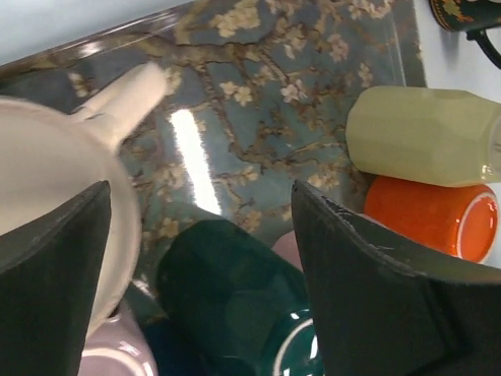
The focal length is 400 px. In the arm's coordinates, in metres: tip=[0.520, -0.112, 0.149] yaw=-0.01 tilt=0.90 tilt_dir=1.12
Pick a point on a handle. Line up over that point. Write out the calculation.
Handle: pixel (478, 36)
Going straight down, the gripper lands at: (111, 153)
Error right in the image ≈ 0.390 m
Error up in the image ≈ 0.101 m
Image right, in the arm's axes = (cos(yaw), sin(yaw)) = (cos(-0.01), sin(-0.01)) = (1.000, -0.010)
Image up, in the arm's axes = (-sin(yaw), cos(yaw)) = (0.010, 1.000)
Move = error right × image right + error up × image up = 0.390 × (1.000, -0.010) + 0.101 × (0.010, 1.000) = (0.391, 0.097) m
New position = tip + move = (0.520, -0.112) + (0.391, 0.097) = (0.911, -0.015) m
Length of the move = √(0.391² + 0.097²) = 0.403 m
Already lined up (within 0.02 m)? 0.403 ≥ 0.02, so no
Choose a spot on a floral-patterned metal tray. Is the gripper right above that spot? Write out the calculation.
Floral-patterned metal tray: pixel (269, 59)
Going straight down, the gripper lands at: (111, 153)
Error right in the image ≈ 0.127 m
Error up in the image ≈ 0.066 m
Image right, in the arm's axes = (cos(yaw), sin(yaw)) = (cos(-0.01), sin(-0.01)) = (1.000, -0.010)
Image up, in the arm's axes = (-sin(yaw), cos(yaw)) = (0.010, 1.000)
Move = error right × image right + error up × image up = 0.127 × (1.000, -0.010) + 0.066 × (0.010, 1.000) = (0.128, 0.065) m
New position = tip + move = (0.520, -0.112) + (0.128, 0.065) = (0.648, -0.047) m
Length of the move = √(0.128² + 0.065²) = 0.144 m
Lined up (within 0.02 m)? 0.144 ≥ 0.02, so no
